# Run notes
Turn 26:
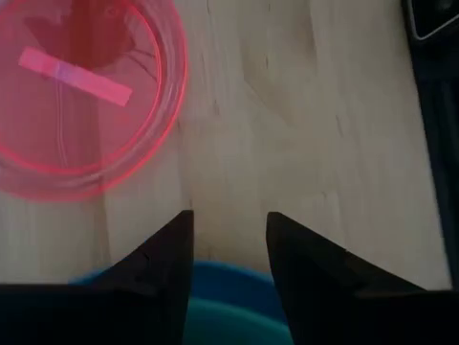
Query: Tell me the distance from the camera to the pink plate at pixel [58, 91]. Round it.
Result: 0.19 metres
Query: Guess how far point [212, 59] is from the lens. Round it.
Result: 0.19 metres
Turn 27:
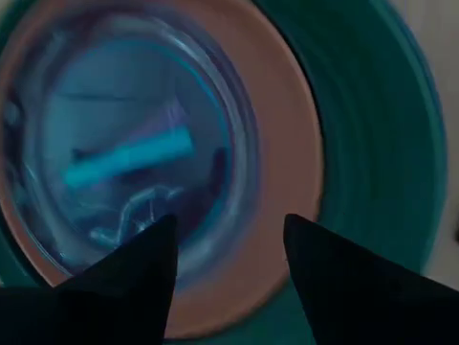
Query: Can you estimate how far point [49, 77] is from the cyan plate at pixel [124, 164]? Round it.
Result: 0.07 metres
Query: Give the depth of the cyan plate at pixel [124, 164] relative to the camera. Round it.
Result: 0.18 metres
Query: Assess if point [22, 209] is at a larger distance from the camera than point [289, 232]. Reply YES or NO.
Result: YES
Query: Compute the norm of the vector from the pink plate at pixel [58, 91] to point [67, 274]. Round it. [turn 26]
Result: 0.11 metres
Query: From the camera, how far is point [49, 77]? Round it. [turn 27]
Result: 0.17 metres
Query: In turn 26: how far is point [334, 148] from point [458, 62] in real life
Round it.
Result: 0.08 metres
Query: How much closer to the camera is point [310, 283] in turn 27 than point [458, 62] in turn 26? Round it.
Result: 0.10 metres
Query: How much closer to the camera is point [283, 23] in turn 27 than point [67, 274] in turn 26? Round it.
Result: 0.04 metres
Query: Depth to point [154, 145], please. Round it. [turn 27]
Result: 0.17 metres
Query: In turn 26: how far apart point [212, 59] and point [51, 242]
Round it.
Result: 0.15 metres
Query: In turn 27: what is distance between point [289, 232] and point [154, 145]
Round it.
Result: 0.10 metres
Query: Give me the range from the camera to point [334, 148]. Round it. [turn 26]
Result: 0.19 metres
